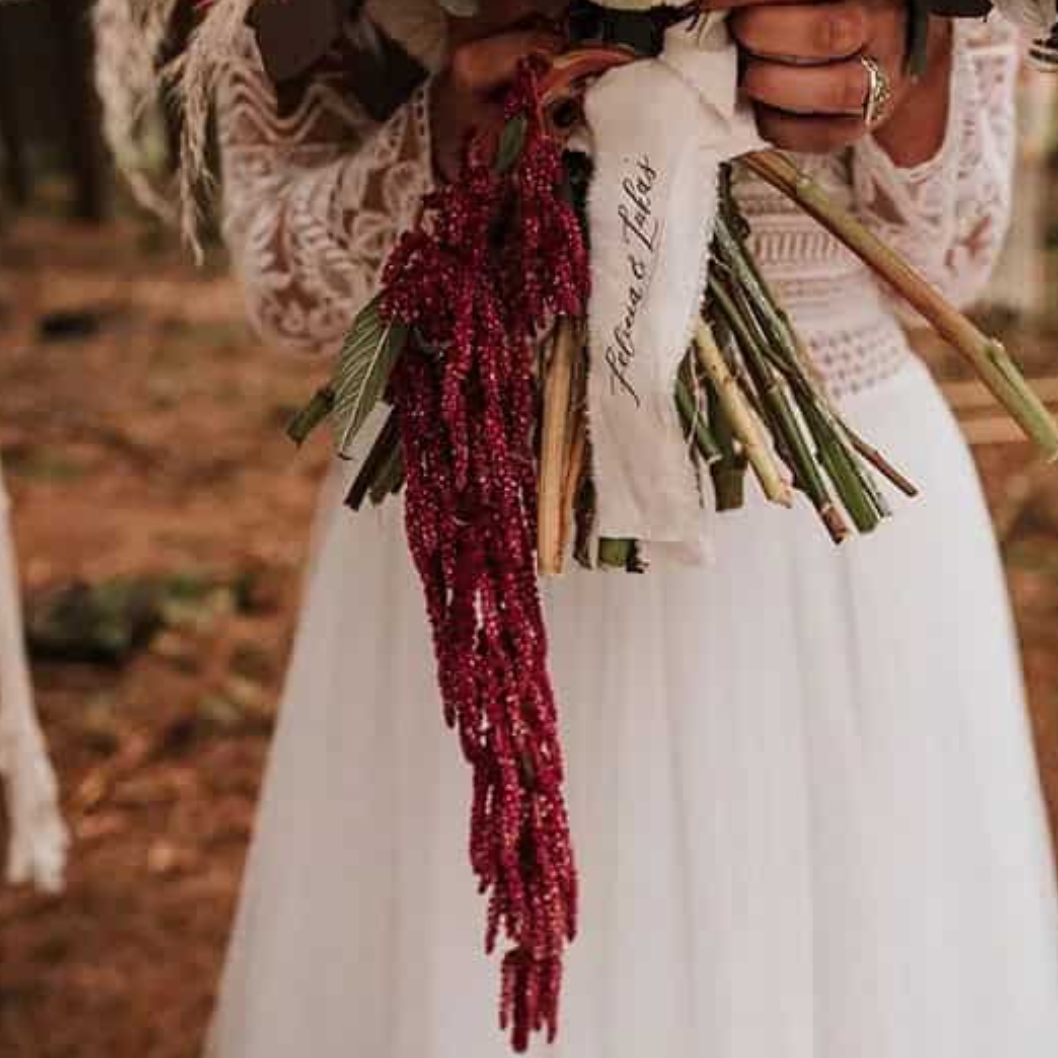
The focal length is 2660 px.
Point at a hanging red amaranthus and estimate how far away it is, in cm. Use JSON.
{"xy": [487, 523], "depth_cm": 92.8}
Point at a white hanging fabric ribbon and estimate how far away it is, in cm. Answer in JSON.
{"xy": [653, 272], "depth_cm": 95.4}
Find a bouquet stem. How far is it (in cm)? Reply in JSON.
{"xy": [919, 300], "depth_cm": 101.3}
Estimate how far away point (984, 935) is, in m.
1.189
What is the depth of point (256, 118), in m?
1.122
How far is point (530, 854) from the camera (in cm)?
96.4
